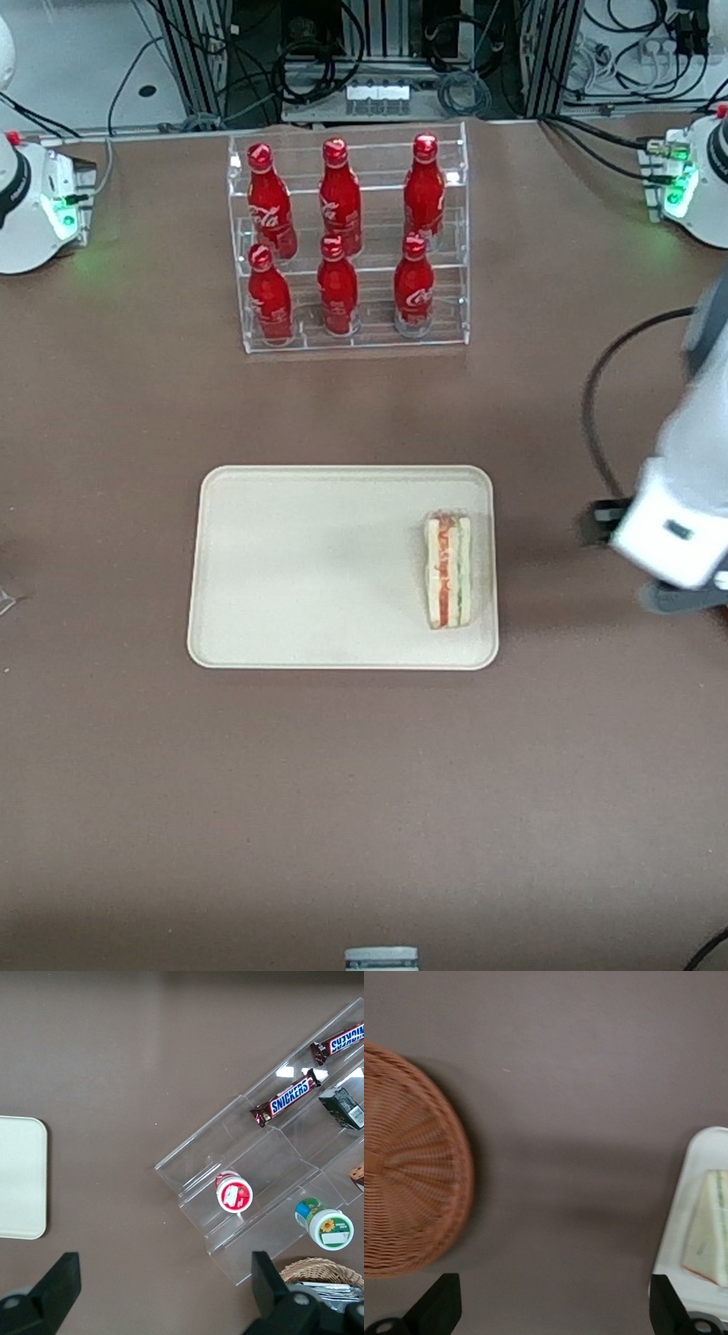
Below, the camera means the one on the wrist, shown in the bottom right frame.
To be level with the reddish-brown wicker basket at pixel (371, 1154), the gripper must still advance 27 centimeters.
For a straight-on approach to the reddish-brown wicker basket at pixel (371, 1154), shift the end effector 26 centimeters to the left and 4 centimeters up.
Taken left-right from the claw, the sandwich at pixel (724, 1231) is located 18 centimeters to the right.
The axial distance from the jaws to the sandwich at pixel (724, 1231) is 20 centimeters.
